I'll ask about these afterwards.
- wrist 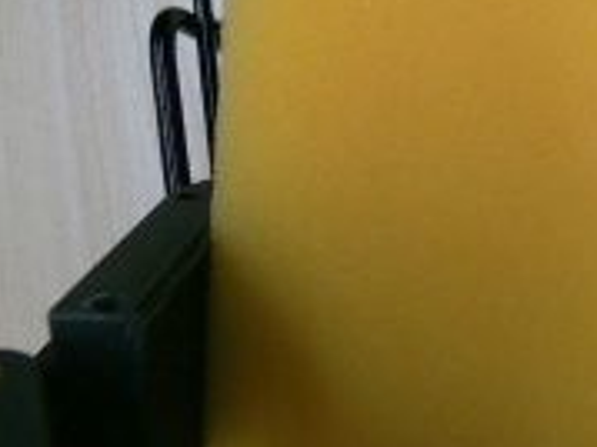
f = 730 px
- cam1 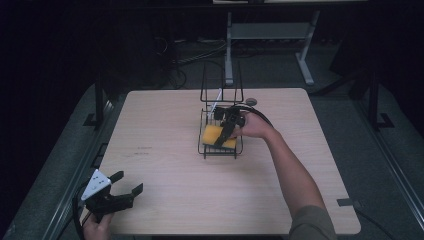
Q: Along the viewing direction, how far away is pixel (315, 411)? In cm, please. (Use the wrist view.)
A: 7
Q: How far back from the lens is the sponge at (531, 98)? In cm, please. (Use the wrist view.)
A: 7
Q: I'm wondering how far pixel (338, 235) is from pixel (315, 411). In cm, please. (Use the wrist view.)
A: 2
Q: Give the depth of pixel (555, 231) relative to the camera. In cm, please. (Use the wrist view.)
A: 7
